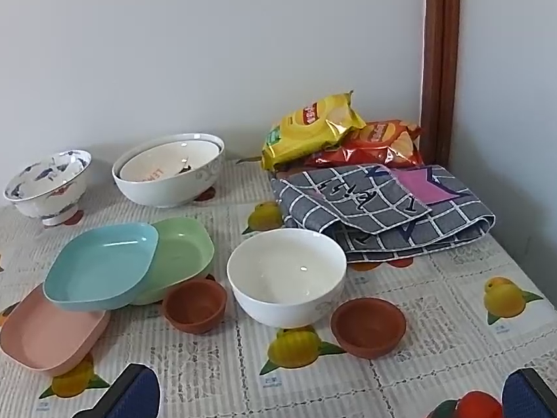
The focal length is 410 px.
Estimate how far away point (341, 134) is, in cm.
62.2
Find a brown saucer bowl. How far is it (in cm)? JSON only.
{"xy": [369, 328], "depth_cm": 39.7}
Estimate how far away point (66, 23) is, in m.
0.525
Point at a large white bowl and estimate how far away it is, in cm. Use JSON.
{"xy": [52, 204], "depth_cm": 53.9}
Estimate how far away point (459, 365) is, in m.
0.372
